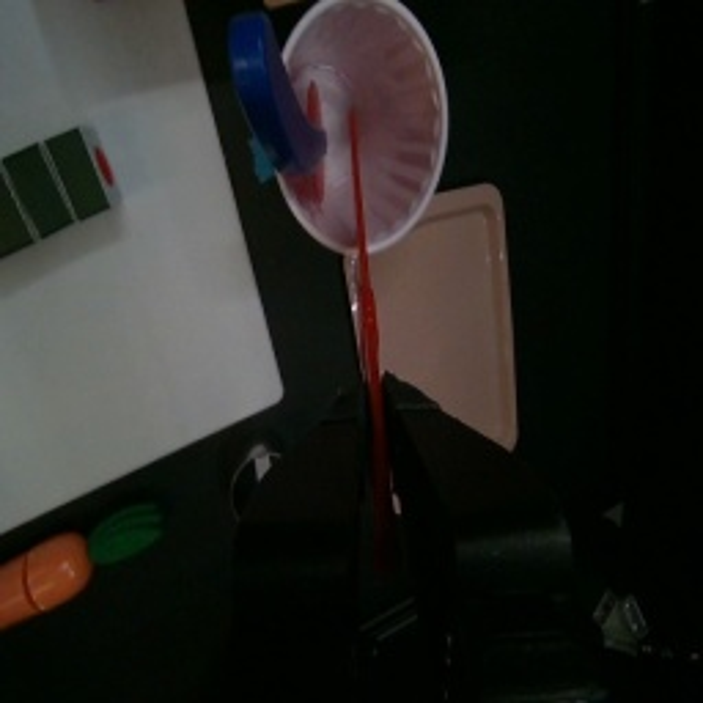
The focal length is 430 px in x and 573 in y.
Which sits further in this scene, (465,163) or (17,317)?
(465,163)

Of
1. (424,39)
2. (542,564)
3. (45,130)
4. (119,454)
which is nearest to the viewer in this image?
(542,564)

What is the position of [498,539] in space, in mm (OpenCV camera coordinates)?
(24, 23, 71)

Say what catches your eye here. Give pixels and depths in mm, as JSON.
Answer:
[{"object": "toy carrot", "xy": [50, 575], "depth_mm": 327}, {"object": "pink tray", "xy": [462, 300], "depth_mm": 408}]

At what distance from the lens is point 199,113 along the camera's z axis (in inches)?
11.99

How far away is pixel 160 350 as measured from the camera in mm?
337

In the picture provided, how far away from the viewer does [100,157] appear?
0.278 meters

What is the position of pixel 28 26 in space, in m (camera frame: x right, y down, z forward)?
(-0.202, -0.152, 0.265)

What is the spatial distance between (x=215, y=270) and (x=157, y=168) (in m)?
0.067

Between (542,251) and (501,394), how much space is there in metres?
0.115

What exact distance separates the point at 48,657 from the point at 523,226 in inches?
20.43

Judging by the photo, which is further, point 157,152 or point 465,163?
point 465,163

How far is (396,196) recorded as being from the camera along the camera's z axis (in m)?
0.277

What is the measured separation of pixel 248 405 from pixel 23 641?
24.2cm

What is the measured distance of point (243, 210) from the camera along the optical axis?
0.330 metres

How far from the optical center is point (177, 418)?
1.162 feet

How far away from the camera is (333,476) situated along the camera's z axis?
87 mm

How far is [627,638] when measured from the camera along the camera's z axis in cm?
58.8
